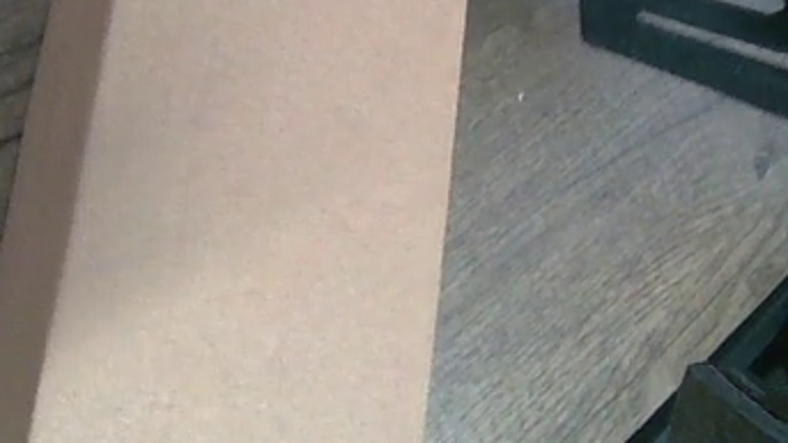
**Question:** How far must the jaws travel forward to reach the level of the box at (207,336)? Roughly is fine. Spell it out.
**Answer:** Seven centimetres

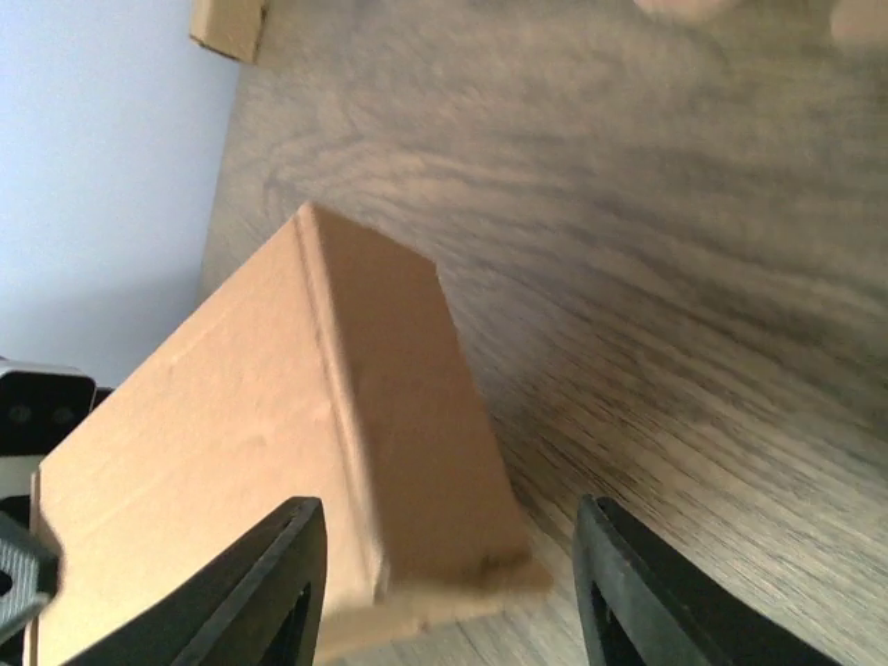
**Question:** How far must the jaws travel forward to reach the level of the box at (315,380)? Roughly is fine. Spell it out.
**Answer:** Three centimetres

